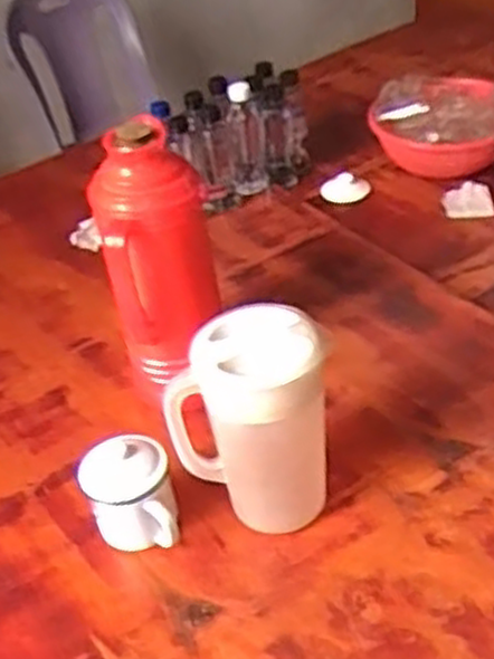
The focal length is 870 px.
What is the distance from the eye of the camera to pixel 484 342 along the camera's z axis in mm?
1194

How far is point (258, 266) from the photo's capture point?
1401 mm

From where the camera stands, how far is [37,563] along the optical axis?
0.96 m

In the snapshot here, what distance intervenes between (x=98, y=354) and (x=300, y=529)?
17.91 inches

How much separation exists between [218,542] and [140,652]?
15.7cm

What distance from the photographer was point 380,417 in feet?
3.60

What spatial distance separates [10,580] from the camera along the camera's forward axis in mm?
943

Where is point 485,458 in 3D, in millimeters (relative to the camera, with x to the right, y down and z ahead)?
(279, 151, 998)

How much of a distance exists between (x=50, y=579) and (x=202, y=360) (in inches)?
12.52

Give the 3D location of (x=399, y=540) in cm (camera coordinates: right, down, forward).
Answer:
(16.6, 22.9, 92.2)

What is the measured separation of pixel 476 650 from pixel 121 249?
56.5 centimetres

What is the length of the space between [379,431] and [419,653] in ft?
1.06

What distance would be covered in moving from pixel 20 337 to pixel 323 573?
65.3 centimetres

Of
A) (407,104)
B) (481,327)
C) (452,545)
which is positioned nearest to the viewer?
(452,545)

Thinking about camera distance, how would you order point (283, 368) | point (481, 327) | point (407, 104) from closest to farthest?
1. point (283, 368)
2. point (481, 327)
3. point (407, 104)

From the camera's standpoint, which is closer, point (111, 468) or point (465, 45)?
point (111, 468)

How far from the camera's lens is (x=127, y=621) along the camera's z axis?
0.88 m

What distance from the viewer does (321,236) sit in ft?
4.82

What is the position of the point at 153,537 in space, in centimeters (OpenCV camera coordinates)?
(-10.4, 23.1, 94.3)

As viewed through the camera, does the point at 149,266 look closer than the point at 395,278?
Yes

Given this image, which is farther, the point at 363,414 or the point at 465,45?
the point at 465,45

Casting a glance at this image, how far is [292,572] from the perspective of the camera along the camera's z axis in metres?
0.91

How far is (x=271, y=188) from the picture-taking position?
1.56 meters
